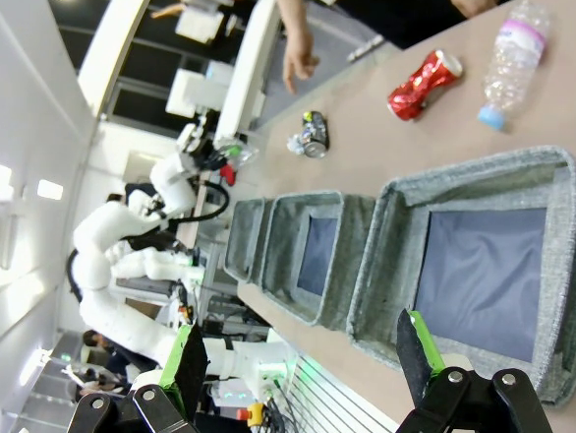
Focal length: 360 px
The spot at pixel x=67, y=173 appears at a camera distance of 4.5 m.
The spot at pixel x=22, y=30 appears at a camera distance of 2.0 m.
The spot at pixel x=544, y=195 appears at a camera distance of 0.3 m.
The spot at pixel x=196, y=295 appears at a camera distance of 2.3 m.
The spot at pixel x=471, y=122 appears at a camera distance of 0.4 m.
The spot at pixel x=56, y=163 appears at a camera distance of 3.9 m.
